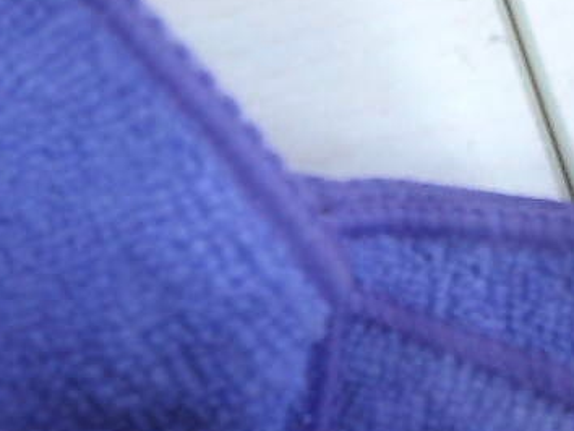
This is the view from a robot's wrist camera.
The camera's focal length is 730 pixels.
The additional distance from the camera to pixel (x=386, y=98), beyond pixel (x=26, y=98), is 22mm.
Pixel (x=149, y=62) sits 114mm from the camera.
In camera coordinates, pixel (x=422, y=350) has a depth of 112mm.
From the lens, pixel (x=130, y=315) is about 104mm away.
Relative to the camera, pixel (x=286, y=198) sits at a depth of 113mm.
